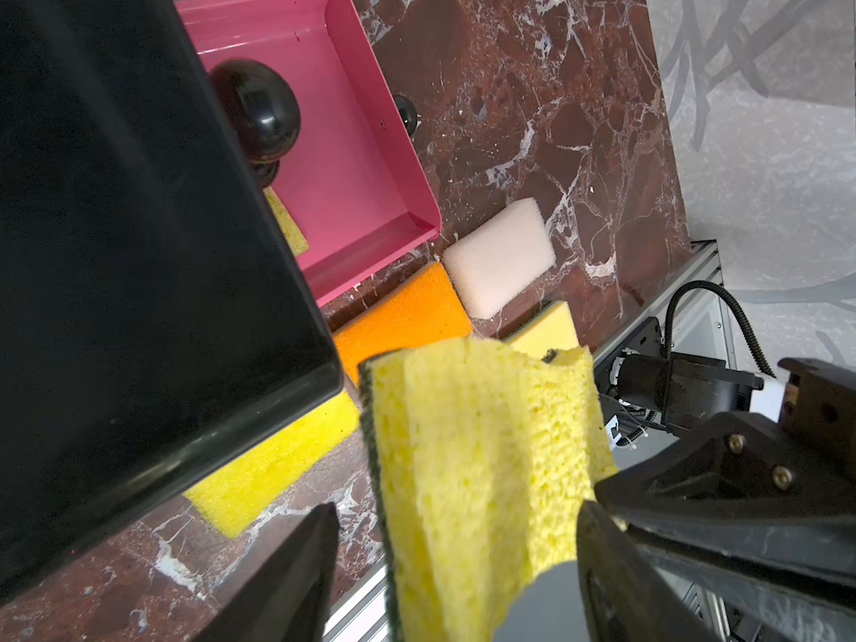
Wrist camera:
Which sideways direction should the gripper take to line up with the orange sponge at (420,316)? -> left
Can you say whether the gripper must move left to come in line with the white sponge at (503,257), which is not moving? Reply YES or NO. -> NO
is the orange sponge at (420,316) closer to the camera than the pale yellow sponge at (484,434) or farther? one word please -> farther
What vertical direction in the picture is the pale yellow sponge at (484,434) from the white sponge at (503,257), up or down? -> down
